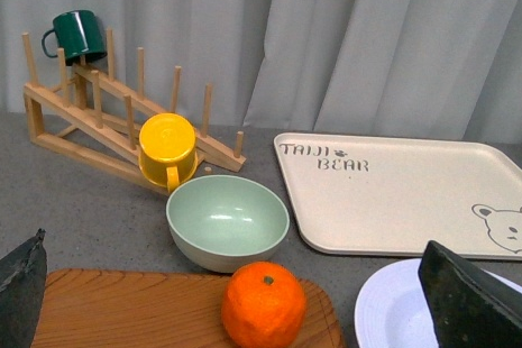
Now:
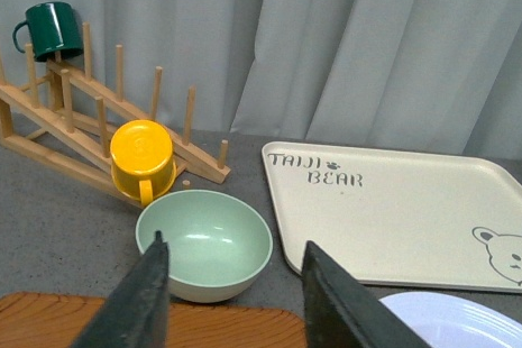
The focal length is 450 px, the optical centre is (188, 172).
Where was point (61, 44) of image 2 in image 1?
[86, 48]
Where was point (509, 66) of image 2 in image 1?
[502, 56]
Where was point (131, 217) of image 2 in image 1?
[158, 203]
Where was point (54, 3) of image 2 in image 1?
[79, 12]
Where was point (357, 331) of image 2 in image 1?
on the gripper
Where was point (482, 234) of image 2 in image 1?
[481, 210]
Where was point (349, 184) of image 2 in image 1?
[356, 169]
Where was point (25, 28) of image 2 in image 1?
[52, 35]
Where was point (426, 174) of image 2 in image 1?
[428, 159]
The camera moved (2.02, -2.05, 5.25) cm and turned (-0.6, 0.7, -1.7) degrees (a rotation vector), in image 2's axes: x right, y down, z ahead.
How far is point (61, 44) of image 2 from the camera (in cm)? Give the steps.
In image 1: (86, 48)
Lens distortion: small
Corrected for the turn = (86, 48) rotated by (0.6, -0.7, 1.7) degrees = (84, 39)
Parallax in x = 84 - 61 = 23 px
Pixels from centre = 84 - 188 = -104 px
Depth = (focal length · move right - pixels from centre · move ahead) / parallax = (450 · 2.02 - (-104) · 5.25) / 23 = (909 - (-546)) / 23 = 1455 / 23 = 63.3 cm
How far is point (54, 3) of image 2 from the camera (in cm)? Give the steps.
In image 1: (79, 12)
Lens distortion: small
Corrected for the turn = (79, 12) rotated by (0.6, -0.7, 1.7) degrees = (78, 3)
Parallax in x = 78 - 54 = 24 px
Pixels from centre = 78 - 188 = -110 px
Depth = (focal length · move right - pixels from centre · move ahead) / parallax = (450 · 2.02 - (-110) · 5.25) / 24 = (909 - (-577.5)) / 24 = 1486.5 / 24 = 61.9 cm
